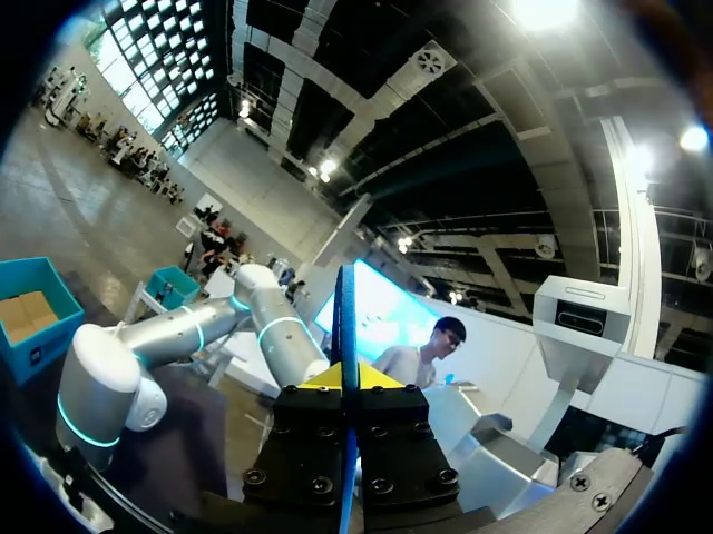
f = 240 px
Looking through the camera, point (550,296) is about 0.9 ft away.
The estimated depth of point (255,444) from the camera is 4.8 ft.
In camera coordinates, point (431,266) has a depth of 23.0 ft.
Behind point (500,401), at a greater camera distance, sits point (193,227), by 12.8 ft.
From the viewpoint of this photo, point (435,264) is 22.6 ft away.
